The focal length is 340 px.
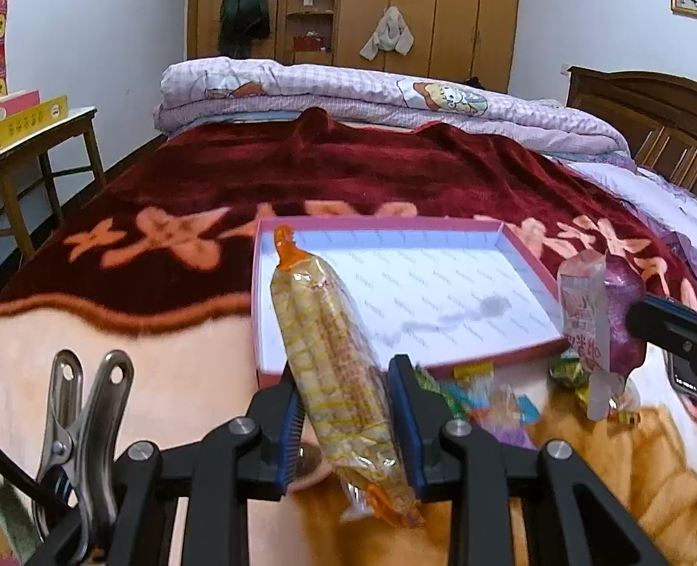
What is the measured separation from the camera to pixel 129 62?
62.12 inches

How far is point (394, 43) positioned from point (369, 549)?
2.903 m

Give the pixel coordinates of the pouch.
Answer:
(589,313)

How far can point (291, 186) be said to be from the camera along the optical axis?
448 mm

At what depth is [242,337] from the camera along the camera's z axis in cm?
24.9

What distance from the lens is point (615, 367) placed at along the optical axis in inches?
5.14

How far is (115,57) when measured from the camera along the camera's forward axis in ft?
4.582

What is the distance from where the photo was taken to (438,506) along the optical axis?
16.6 cm

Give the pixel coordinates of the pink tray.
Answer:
[272, 379]

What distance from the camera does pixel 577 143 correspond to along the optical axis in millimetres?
1049

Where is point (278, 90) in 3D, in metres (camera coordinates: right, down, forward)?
(-0.215, -0.593, 0.909)

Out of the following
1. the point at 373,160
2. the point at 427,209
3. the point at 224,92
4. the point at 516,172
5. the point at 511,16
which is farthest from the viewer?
the point at 511,16

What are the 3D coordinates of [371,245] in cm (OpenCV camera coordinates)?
(2.5, -3.9, 35.3)

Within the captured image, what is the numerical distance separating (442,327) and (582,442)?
0.520 feet

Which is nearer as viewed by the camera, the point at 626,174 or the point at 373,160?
the point at 373,160

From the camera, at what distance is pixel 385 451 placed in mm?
86

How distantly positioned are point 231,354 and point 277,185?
0.281 meters

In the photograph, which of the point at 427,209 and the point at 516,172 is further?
the point at 516,172

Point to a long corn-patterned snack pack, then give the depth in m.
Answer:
[329, 340], 0.096 m

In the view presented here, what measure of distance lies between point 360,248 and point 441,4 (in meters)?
2.926
